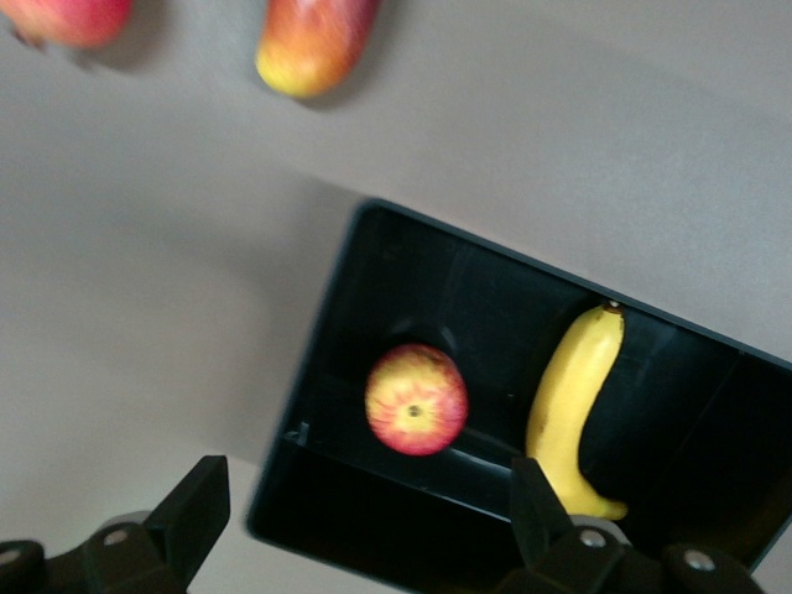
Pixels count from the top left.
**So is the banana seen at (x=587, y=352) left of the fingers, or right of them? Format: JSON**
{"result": "right"}

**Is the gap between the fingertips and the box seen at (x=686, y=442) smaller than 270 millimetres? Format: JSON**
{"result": false}

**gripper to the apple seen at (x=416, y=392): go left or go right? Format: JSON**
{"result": "right"}

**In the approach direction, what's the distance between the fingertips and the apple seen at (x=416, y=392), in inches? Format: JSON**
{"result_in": 6.1}

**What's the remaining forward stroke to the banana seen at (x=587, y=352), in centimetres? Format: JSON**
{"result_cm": 17.4}

